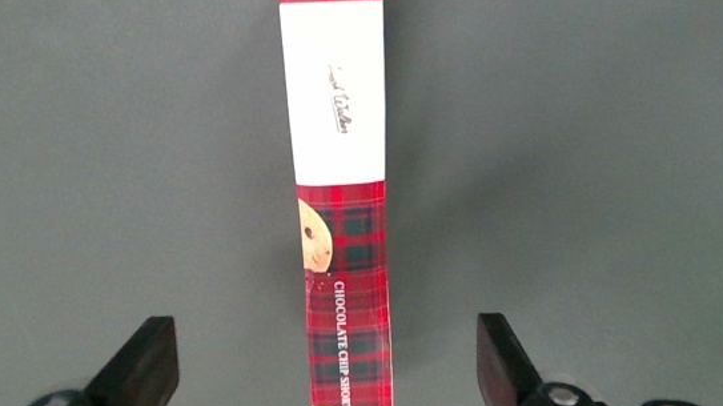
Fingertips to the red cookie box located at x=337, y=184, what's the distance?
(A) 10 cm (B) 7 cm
(B) 7 cm
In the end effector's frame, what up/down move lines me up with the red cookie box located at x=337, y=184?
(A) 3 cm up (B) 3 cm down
(A) 3 cm up
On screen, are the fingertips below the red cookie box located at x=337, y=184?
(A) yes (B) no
(A) yes
